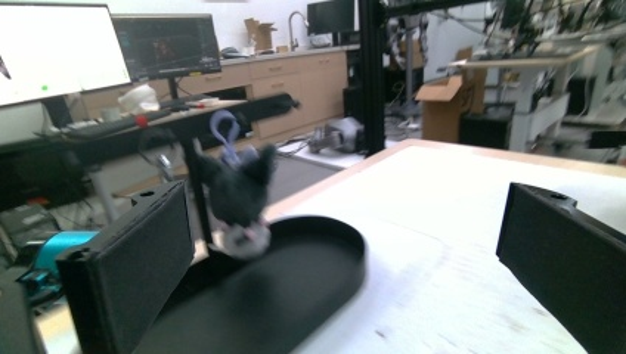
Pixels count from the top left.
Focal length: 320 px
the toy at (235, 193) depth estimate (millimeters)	313
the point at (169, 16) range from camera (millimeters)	1704
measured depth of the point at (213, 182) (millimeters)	323
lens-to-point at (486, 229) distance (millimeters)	410
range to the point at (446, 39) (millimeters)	4230
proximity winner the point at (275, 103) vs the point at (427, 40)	point at (275, 103)
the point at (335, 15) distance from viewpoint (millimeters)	3471
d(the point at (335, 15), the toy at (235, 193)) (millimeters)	3637
